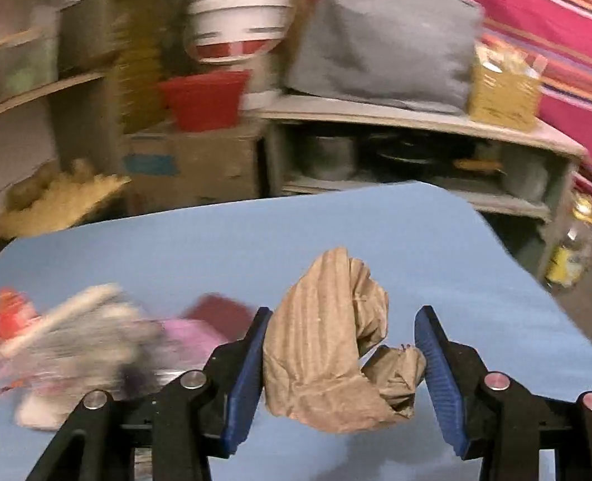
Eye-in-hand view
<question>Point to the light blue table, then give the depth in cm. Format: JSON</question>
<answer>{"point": [177, 244], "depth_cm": 39.5}</answer>
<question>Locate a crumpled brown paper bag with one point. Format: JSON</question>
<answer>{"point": [333, 355]}</answer>
